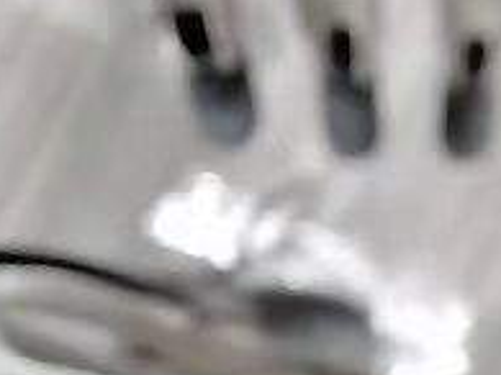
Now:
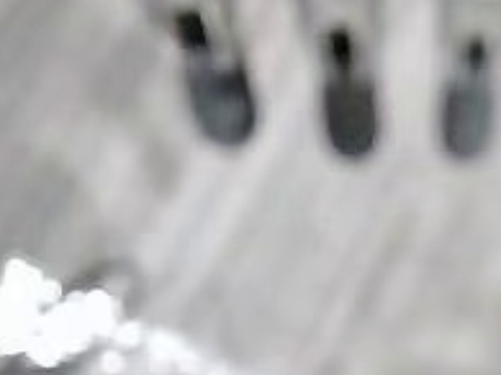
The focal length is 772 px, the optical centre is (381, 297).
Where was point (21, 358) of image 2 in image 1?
[206, 259]
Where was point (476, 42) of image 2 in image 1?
on the gripper
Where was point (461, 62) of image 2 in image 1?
on the gripper
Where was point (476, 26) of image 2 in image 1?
on the gripper
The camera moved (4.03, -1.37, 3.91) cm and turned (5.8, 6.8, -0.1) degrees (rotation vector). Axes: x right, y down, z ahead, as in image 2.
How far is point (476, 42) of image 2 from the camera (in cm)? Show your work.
Match in image 1: it moves with the camera, so can't triangulate
Estimated depth ≈ 14.7 cm
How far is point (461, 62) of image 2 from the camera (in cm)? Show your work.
Match in image 1: it moves with the camera, so can't triangulate
Estimated depth ≈ 15.4 cm
